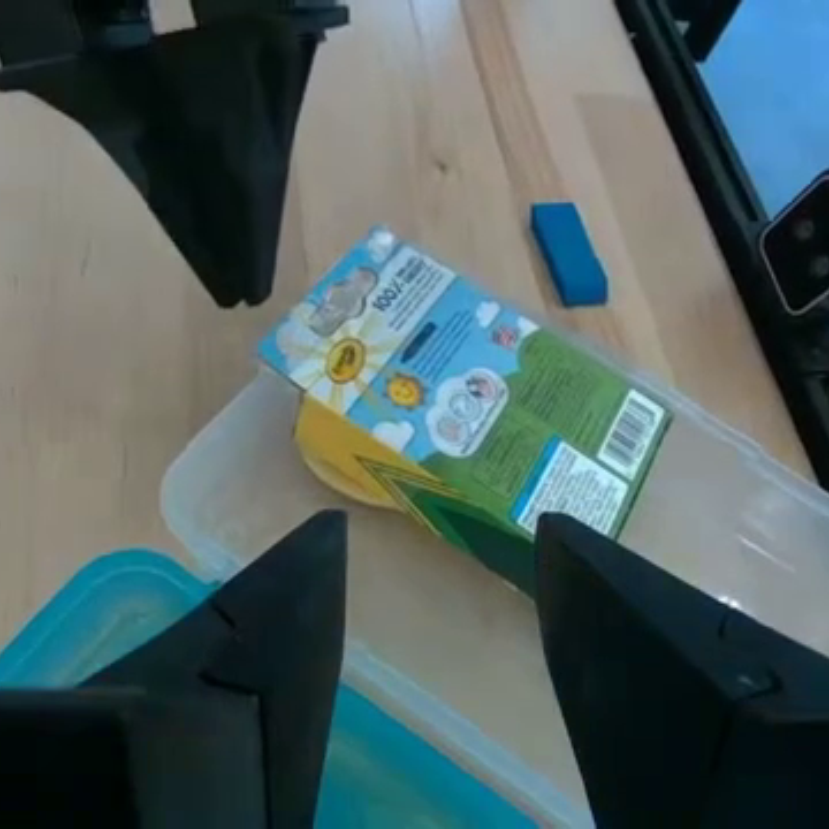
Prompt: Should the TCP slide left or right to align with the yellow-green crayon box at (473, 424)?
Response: right

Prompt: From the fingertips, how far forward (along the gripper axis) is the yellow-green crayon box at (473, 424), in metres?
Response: 0.109

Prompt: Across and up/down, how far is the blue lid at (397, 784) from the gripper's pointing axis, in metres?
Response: 0.004 to the left, 0.114 down

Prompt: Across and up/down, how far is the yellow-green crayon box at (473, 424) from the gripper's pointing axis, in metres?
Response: 0.018 to the right, 0.020 down

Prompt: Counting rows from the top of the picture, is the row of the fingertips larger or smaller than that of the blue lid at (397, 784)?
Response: smaller

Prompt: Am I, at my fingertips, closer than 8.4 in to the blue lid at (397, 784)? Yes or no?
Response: yes

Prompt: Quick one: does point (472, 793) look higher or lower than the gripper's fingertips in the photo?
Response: lower

